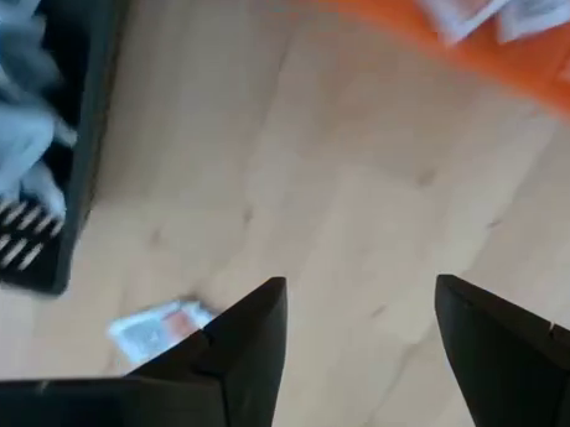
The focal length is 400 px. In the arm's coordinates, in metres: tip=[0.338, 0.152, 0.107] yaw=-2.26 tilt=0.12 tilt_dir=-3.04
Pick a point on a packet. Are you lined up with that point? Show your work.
Packet: at (151, 329)
Spot straight below the gripper: (323, 169)
Offset right in the picture ≈ -0.105 m
Offset up in the picture ≈ -0.099 m
Picture right, in the arm's axes = (cos(yaw), sin(yaw)) = (cos(-2.26), sin(-2.26)) = (-0.636, -0.772)
Picture up, in the arm's axes = (-sin(yaw), cos(yaw)) = (0.772, -0.636)
Move = offset right × picture right + offset up × picture up = -0.105 × (-0.636, -0.772) + (-0.099) × (0.772, -0.636) = (-0.010, 0.144) m
Target = tip + move = (0.338, 0.152) + (-0.010, 0.144) = (0.328, 0.296) m
Length of the move = √((-0.010)² + 0.144²) = 0.144 m
Lined up (within 0.02 m)? 0.144 ≥ 0.02, so no
